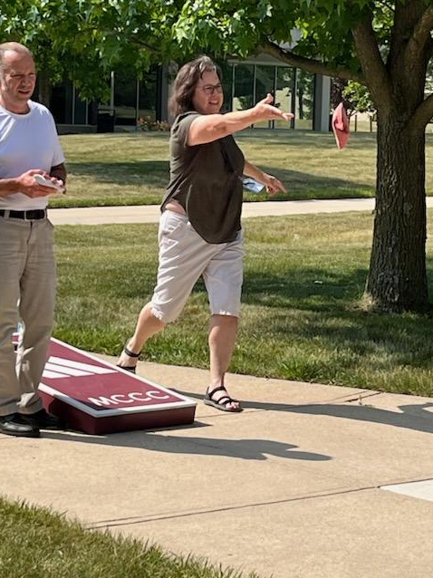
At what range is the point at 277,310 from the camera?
11.3 m

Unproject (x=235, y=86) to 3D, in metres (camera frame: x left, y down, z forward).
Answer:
(-0.72, -7.82, 50.16)

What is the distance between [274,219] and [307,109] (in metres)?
33.5

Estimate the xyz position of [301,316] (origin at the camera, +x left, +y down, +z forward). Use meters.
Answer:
(-0.71, 0.23, 10.96)

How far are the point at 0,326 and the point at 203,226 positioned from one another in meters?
1.38

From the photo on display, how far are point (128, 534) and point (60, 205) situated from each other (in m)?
20.4

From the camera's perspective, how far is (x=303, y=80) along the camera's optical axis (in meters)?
53.1

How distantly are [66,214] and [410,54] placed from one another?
42.8ft

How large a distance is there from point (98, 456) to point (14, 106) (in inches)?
70.0

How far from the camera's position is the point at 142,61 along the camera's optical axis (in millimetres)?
11750

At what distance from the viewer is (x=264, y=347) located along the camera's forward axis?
9.35 meters

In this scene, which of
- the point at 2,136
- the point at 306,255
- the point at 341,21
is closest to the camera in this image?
the point at 2,136

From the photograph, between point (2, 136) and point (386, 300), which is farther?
point (386, 300)

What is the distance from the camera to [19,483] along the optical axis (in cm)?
566

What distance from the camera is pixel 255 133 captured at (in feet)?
149

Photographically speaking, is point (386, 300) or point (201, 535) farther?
point (386, 300)

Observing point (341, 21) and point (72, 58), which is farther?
point (72, 58)

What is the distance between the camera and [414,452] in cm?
650

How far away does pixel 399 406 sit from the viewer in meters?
7.68

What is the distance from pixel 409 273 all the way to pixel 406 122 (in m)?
1.30

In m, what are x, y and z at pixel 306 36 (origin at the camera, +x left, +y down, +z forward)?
(-0.83, -2.32, 11.93)

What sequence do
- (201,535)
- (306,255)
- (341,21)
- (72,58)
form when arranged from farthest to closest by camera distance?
1. (72,58)
2. (306,255)
3. (341,21)
4. (201,535)

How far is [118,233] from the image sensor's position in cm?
1959
